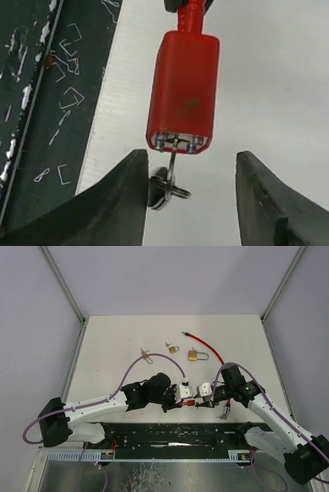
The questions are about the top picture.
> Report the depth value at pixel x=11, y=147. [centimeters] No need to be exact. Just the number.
27
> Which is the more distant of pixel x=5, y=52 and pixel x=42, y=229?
pixel x=5, y=52
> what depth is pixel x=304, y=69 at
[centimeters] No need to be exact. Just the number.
31
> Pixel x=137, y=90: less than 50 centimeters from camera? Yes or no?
yes
